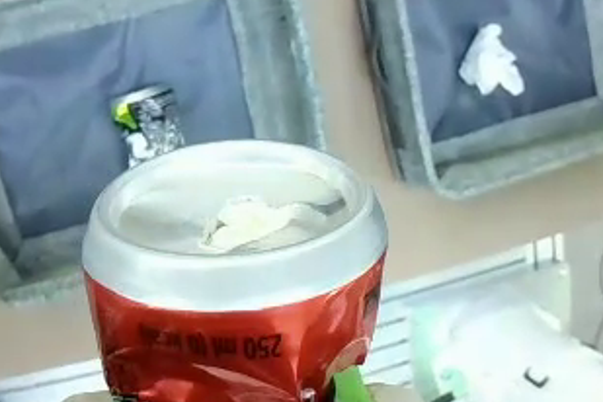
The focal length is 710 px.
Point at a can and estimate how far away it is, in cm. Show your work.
Location: (147, 116)
Opposite edges: (122, 132), (176, 114)
Size in pixels = √((176 − 122)² + (132 − 114)²) = 57 px
Physical size ≈ 4.5 cm
Depth = focal length × physical size ÷ size in pixels = 710 × 4.5 ÷ 57 = 56.1 cm
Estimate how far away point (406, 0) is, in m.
0.598
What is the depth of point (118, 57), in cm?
56.8
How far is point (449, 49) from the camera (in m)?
0.614
